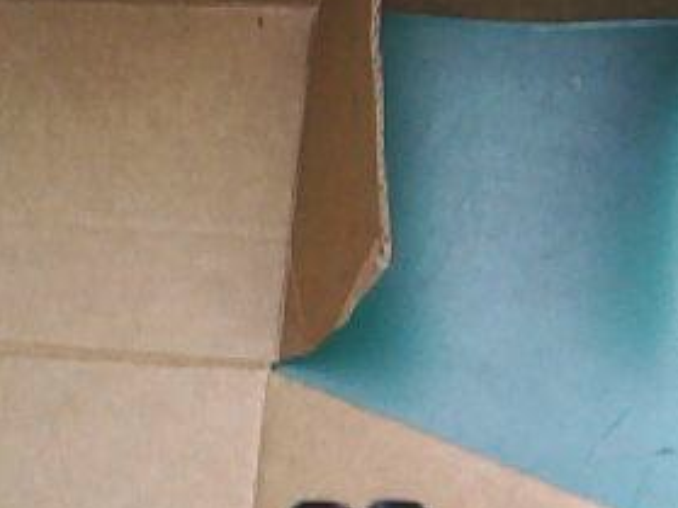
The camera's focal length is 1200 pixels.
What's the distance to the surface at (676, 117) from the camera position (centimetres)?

30.9 centimetres

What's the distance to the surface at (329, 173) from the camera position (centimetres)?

27.8 centimetres

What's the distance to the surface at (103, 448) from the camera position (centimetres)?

30.4 centimetres

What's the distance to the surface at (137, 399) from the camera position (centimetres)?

30.6 centimetres

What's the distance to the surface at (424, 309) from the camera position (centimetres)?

30.2 centimetres

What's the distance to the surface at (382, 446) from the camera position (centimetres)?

29.4 centimetres

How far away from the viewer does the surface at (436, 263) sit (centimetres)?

30.5 centimetres

